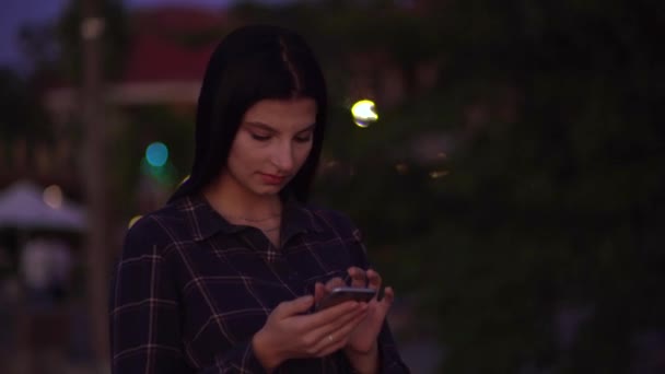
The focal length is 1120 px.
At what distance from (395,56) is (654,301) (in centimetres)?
188

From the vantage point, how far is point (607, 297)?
500 centimetres

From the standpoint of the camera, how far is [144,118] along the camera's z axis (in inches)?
784

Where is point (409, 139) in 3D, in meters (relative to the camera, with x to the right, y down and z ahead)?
(0.38, -0.23, 5.47)

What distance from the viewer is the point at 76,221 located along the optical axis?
19859 millimetres

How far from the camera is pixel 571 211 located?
16.4 feet

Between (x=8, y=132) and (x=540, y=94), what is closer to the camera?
(x=540, y=94)

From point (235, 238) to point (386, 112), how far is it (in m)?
3.79

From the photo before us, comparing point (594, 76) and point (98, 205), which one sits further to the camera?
point (98, 205)

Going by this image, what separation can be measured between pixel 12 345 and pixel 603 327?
11609 mm

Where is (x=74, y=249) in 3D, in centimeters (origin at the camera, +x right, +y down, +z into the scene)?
(-703, 172, 3056)

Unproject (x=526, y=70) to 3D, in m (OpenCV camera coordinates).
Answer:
(0.93, -0.56, 5.39)

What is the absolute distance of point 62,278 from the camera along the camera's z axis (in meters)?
20.8

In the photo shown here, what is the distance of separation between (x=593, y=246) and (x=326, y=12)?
2.64 metres

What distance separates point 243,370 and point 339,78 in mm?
4637

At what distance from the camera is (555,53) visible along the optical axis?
209 inches

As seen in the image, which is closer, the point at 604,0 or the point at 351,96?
the point at 604,0

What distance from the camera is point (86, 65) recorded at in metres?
11.9

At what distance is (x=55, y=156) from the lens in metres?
28.8

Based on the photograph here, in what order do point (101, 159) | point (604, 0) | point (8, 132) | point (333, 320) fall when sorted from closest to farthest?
point (333, 320) → point (604, 0) → point (101, 159) → point (8, 132)

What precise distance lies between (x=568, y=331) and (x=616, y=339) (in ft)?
2.59

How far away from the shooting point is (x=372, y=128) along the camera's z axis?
5.51m

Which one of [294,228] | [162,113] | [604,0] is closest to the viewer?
[294,228]
